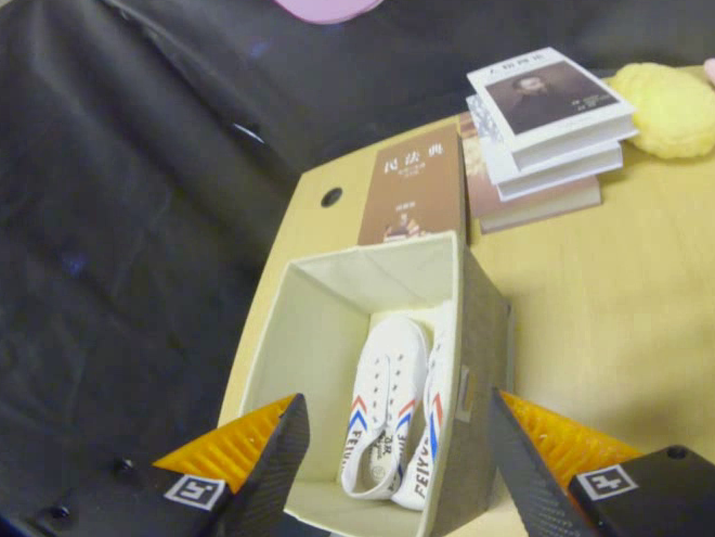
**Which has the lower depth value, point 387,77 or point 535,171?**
Point 535,171.

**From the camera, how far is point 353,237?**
Roughly 635 mm.

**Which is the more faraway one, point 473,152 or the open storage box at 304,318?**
Point 473,152.

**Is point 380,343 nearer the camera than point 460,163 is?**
Yes.

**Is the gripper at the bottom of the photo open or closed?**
Open

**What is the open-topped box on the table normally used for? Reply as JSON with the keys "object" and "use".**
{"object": "open-topped box", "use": "storing and organizing items"}

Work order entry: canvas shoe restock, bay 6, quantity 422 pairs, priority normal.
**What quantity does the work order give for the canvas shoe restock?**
The work order gives a quantity of 422 pairs.

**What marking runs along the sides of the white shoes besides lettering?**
Red and blue chevron stripes

